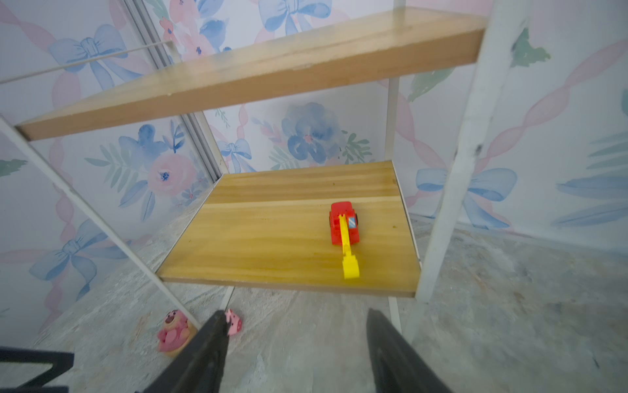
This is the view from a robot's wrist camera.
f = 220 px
tool tip to the red car seen at (343, 225)	5.4 inches.
